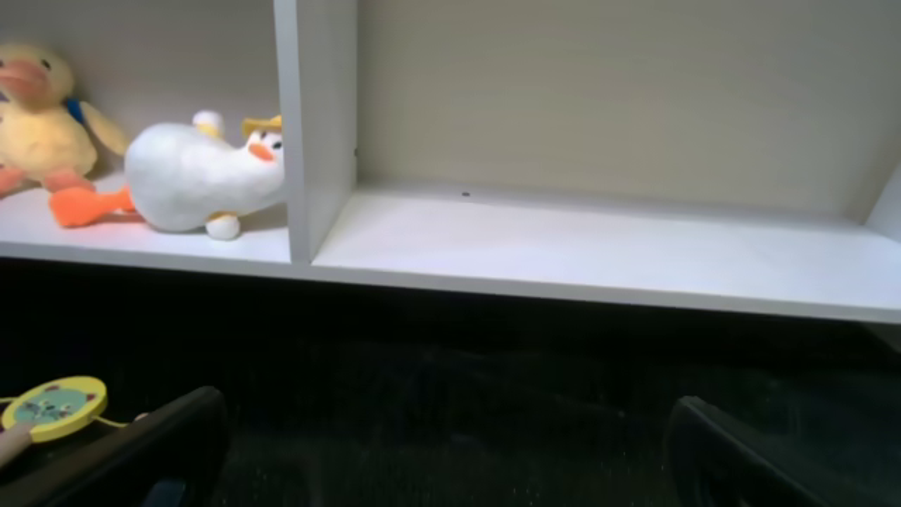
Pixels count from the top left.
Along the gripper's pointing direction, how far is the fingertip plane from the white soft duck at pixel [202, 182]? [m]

That'd be 0.243 m.

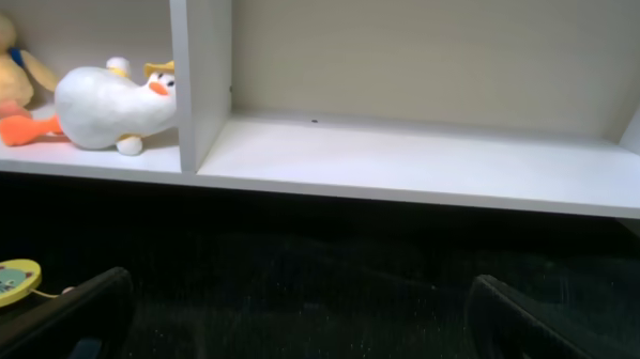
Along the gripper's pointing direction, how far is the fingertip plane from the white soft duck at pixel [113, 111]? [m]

That'd be 0.243 m.

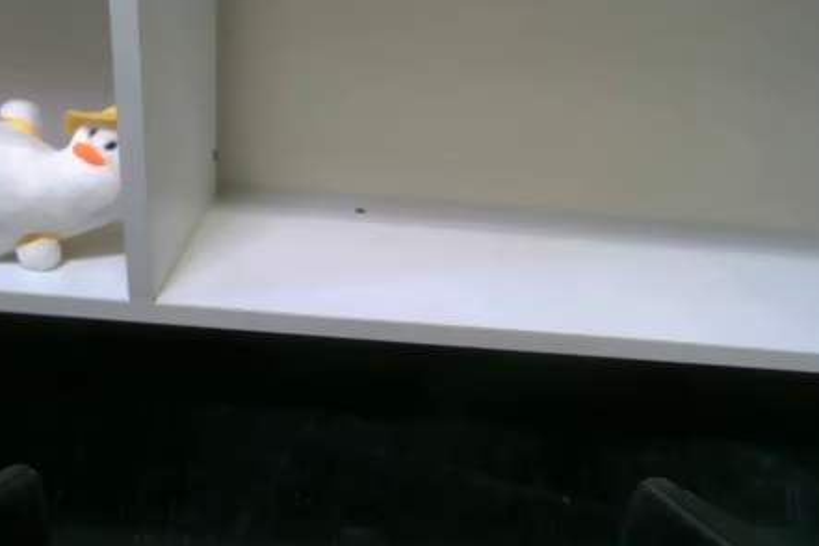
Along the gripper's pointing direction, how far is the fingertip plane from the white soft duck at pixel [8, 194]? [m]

That'd be 0.243 m.

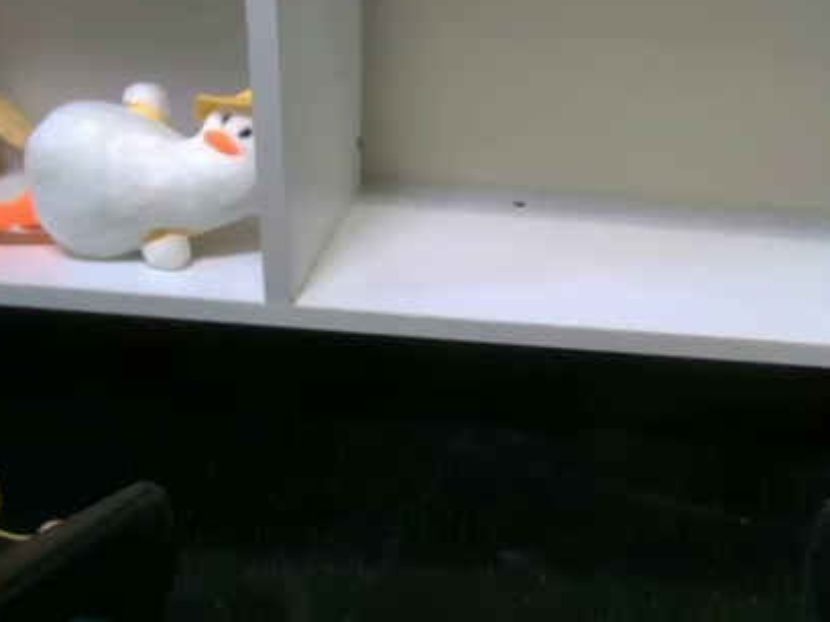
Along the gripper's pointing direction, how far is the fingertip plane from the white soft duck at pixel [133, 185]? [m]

That'd be 0.243 m.

